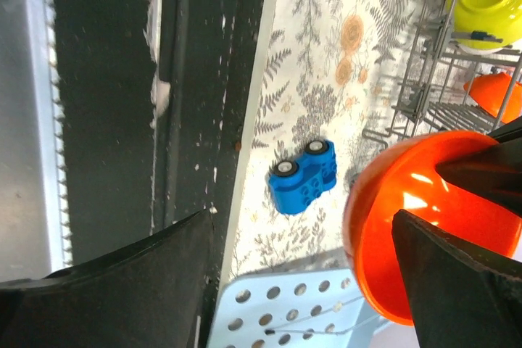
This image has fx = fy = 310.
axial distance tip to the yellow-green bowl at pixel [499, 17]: 26.7 centimeters
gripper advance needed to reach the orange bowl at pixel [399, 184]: 4.4 centimeters
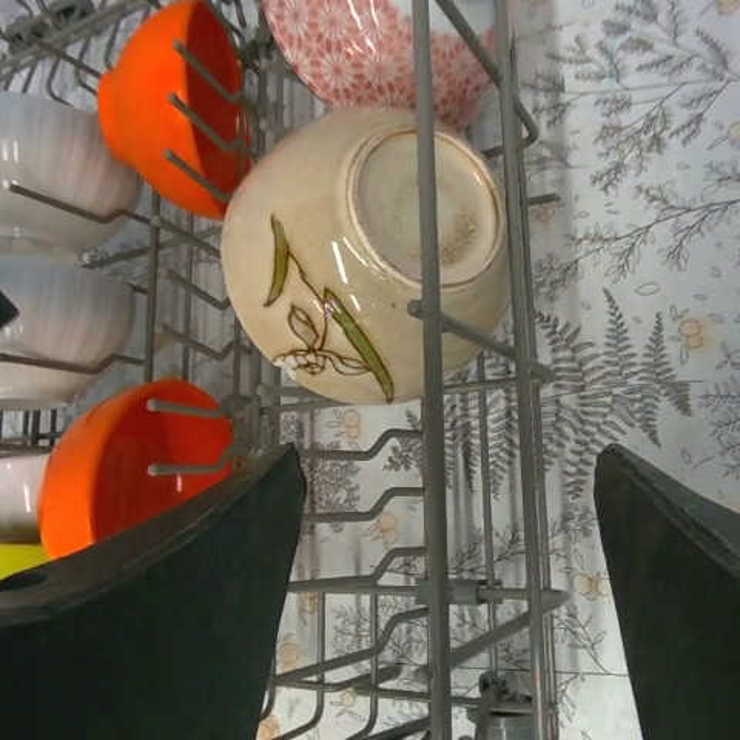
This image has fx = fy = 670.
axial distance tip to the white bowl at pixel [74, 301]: 16.2 centimeters
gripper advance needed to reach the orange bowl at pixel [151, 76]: 22.5 centimeters
